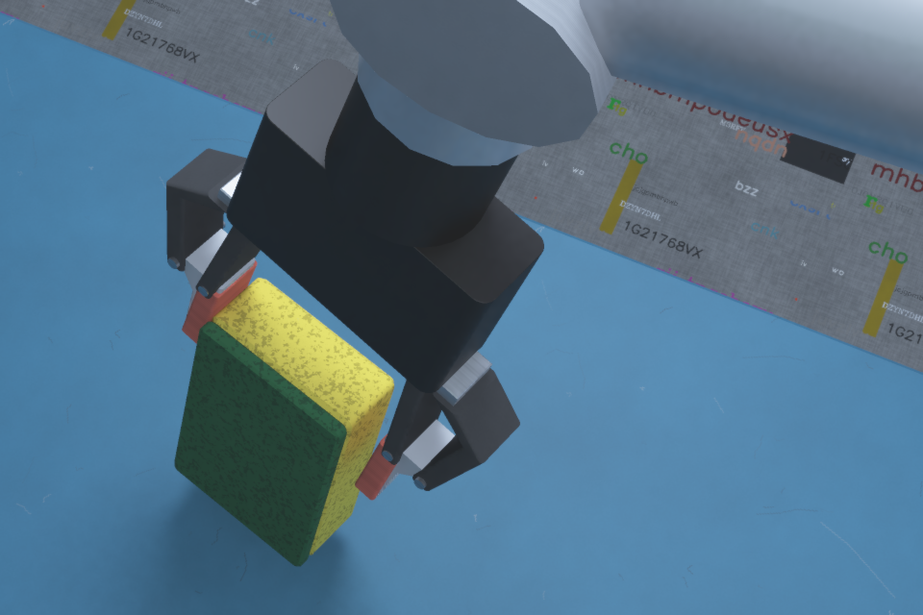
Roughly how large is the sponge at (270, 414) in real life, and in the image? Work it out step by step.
Actual size ≈ 7.9 cm
Endpoints: (194, 355), (355, 481)
Size in the image = √((355 − 194)² + (481 − 355)²) = 204 px
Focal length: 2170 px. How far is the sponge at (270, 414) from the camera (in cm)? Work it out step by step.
Distance = focal length × actual size / size in the image = 2170 × 7.9 / 204 = 84.0 cm
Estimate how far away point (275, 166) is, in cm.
69.0
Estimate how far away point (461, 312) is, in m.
0.675
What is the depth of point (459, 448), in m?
0.738
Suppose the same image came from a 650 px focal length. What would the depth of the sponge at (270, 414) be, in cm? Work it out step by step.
Distance = focal length × actual size / size in the image = 650 × 7.9 / 204 = 25.2 cm
